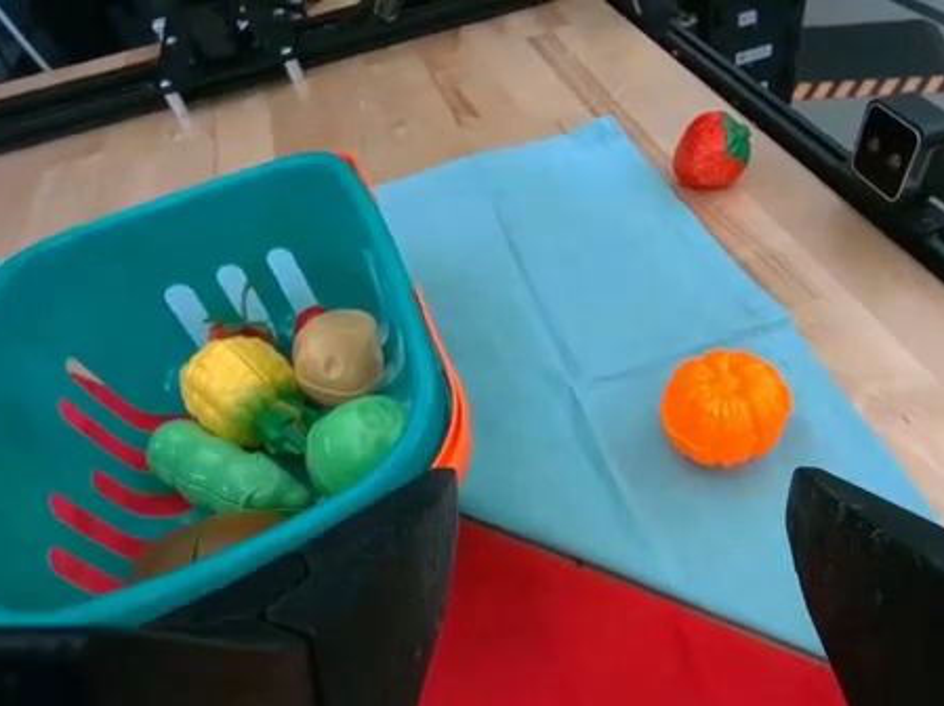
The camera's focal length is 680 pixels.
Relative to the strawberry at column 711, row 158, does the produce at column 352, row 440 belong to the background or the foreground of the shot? the foreground
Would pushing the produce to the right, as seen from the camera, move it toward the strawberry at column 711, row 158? yes
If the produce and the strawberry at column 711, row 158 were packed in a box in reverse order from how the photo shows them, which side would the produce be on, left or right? right
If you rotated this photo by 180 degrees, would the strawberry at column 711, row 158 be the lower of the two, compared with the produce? yes
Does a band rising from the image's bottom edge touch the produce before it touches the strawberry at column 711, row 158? yes
